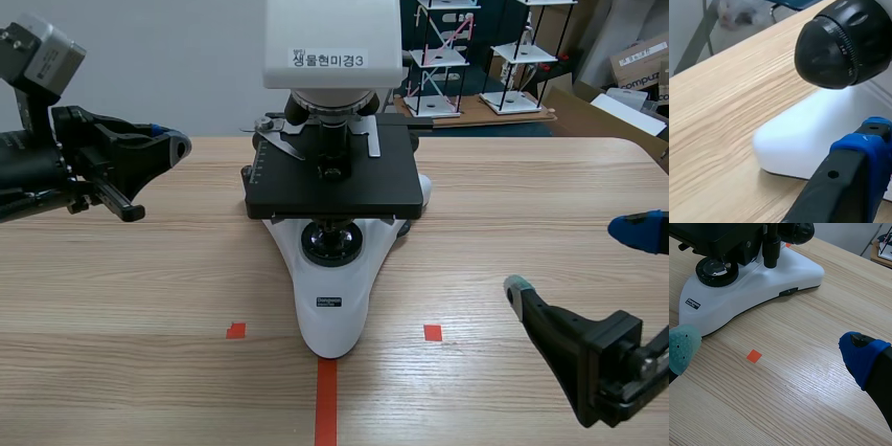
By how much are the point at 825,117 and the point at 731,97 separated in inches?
5.72

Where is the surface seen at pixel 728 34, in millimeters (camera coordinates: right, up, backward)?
(-196, 300, -1561)

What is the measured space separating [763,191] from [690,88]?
6.24 inches

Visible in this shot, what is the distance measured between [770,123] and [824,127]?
49mm

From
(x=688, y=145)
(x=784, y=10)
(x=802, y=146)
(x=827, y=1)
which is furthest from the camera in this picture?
(x=784, y=10)

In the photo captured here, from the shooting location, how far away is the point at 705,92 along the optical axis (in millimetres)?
422

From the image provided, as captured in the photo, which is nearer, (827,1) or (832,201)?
(832,201)

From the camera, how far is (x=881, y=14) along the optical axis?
0.224 meters

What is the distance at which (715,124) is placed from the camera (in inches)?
15.26

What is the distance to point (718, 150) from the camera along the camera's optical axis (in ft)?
1.199

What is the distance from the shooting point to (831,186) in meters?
0.088

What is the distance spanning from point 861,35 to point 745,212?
177 millimetres

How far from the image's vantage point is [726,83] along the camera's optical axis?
42.5cm

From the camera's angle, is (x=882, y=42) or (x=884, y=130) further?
(x=882, y=42)

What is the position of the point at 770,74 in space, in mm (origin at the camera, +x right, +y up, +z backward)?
(-9, 39, -423)

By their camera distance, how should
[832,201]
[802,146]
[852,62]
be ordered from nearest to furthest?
[832,201], [852,62], [802,146]

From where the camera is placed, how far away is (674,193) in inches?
13.48

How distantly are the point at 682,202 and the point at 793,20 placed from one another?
26.3 centimetres

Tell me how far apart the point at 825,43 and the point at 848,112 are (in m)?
0.080

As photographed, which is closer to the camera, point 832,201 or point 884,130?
point 832,201

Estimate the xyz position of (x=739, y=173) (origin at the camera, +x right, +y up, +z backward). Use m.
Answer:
(-0.035, -0.055, -0.344)

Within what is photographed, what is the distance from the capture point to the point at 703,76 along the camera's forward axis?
440 mm

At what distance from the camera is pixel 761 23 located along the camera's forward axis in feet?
5.245
